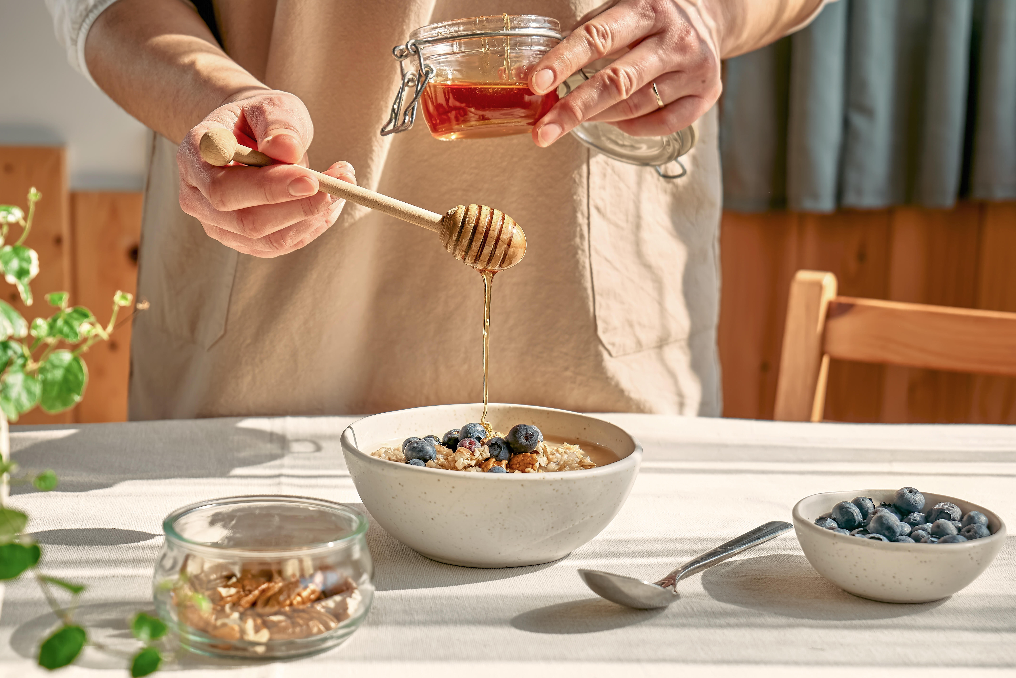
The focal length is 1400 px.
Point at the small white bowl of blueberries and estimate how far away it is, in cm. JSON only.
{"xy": [897, 542], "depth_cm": 66.2}
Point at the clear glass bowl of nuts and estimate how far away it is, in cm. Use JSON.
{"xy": [264, 574], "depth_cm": 59.0}
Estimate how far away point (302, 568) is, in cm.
59.4
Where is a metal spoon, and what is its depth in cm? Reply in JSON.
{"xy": [669, 581], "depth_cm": 67.2}
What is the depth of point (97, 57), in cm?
100.0
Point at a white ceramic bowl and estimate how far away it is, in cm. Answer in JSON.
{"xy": [484, 496], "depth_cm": 66.4}
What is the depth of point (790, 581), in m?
0.690
